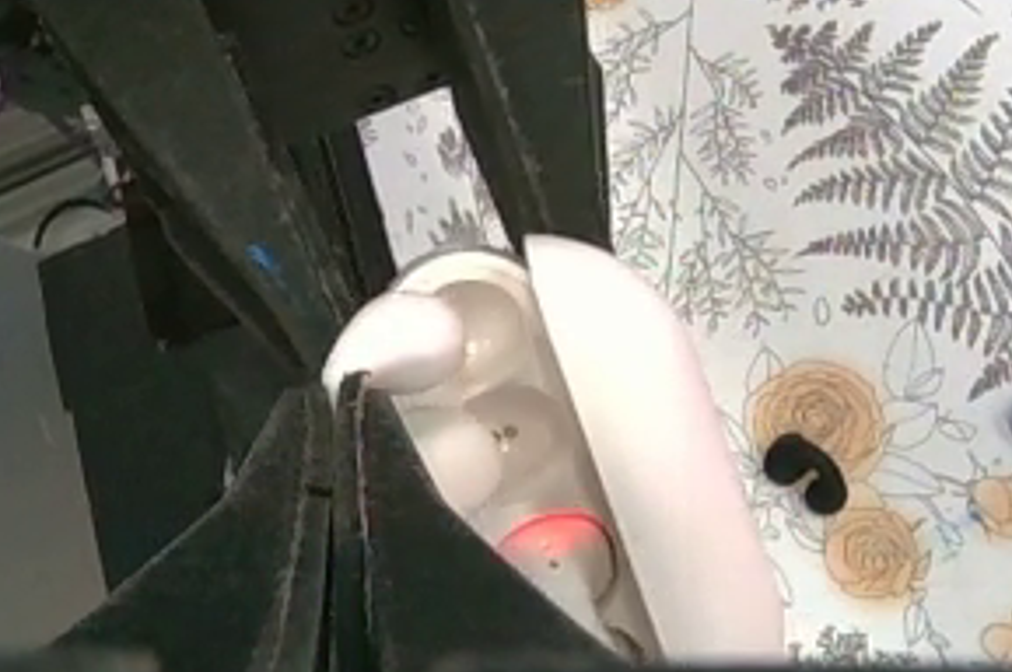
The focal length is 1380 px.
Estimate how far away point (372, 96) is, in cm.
22.7
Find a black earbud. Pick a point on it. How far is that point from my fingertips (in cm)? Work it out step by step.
Where the fingertips would meet: pixel (338, 420), depth: about 14.9 cm
Black earbud: pixel (796, 463), depth: about 40.5 cm
Ahead = object depth - fingertip depth = 40.5 - 14.9 = 25.6 cm
Right of the fingertips: about 13.3 cm
Down from the fingertips: about 4.6 cm
Total distance = sqrt(ahead^2 + right^2 + down^2) = sqrt(25.6^2 + 13.3^2 + 4.6^2) = 29.2 cm
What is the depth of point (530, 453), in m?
0.163
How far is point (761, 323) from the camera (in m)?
0.438
